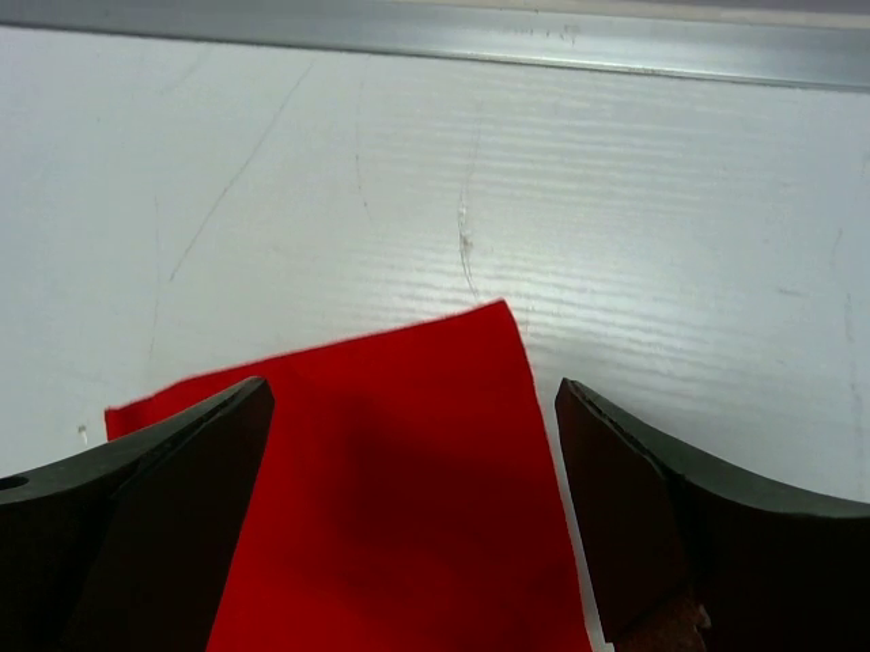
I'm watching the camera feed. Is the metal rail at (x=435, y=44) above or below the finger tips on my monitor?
above

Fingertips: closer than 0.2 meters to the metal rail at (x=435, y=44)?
yes

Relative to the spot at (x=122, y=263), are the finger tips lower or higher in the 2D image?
lower

